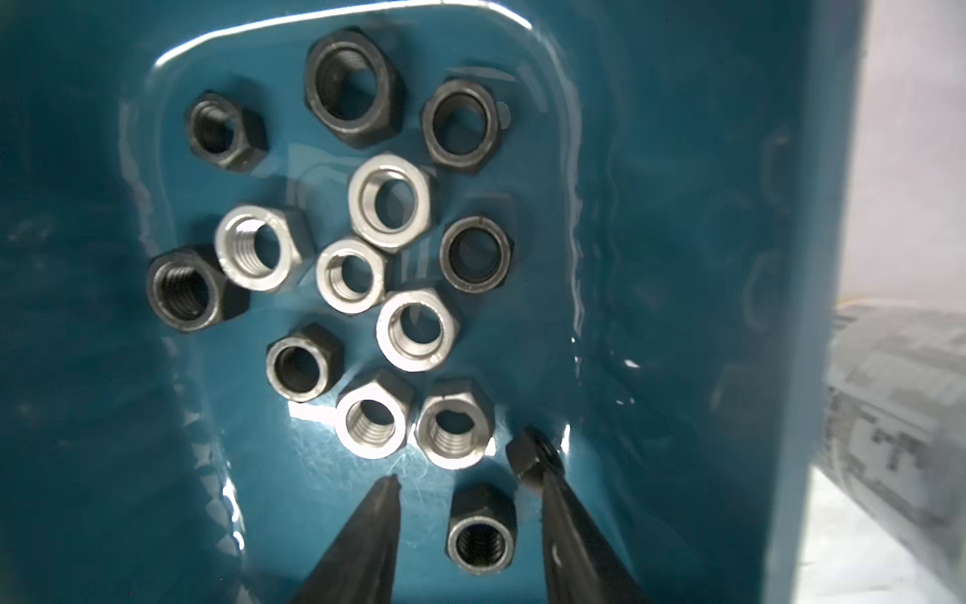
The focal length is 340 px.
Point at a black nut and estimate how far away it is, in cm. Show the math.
Position in the image: (364, 118)
Opposite edges: (322, 122), (387, 57)
Span in the image = sqrt((387 - 322)**2 + (122 - 57)**2) = 92 px
True span ~ 2.3 cm
Distance = focal length * true span / span in the image = 340 * 2.3 / 92 = 8.5 cm
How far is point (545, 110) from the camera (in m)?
0.096
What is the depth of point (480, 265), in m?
0.104
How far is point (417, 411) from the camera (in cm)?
11.6
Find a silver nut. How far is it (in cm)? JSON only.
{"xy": [246, 219], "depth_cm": 9.8}
